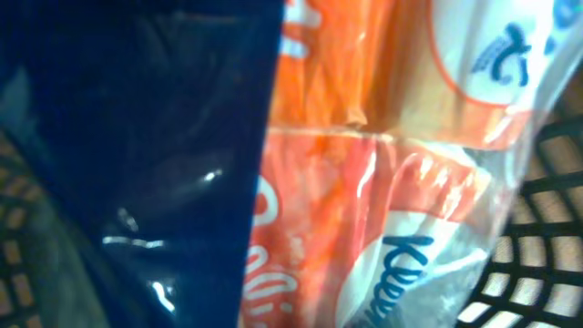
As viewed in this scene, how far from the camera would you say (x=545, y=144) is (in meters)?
0.198

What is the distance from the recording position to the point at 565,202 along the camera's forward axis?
0.665ft

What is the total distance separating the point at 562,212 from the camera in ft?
0.674

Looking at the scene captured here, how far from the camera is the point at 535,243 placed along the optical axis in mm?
222

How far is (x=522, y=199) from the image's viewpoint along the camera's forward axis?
0.222 m

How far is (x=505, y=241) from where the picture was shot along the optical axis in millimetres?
241

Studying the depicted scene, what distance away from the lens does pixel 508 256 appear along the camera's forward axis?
0.779ft

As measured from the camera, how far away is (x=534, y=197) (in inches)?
8.50

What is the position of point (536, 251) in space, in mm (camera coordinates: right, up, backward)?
(184, -65, -220)

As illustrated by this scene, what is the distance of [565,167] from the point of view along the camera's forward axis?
196 mm

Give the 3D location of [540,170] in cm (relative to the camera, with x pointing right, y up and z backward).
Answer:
(17.4, -0.4, -20.5)

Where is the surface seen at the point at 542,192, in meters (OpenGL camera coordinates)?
(0.180, -0.020, -0.211)
